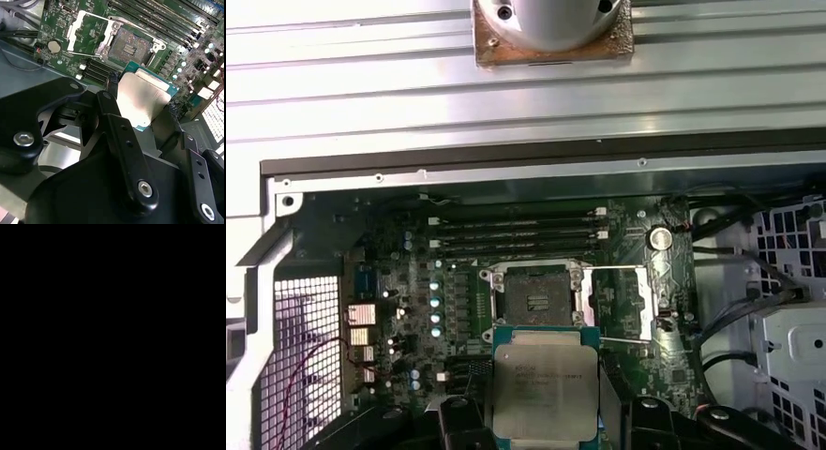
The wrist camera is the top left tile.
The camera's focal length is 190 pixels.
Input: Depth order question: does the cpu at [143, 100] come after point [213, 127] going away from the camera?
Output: nope
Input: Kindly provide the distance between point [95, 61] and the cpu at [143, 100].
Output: 199 millimeters
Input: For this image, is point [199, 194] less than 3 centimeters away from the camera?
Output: nope
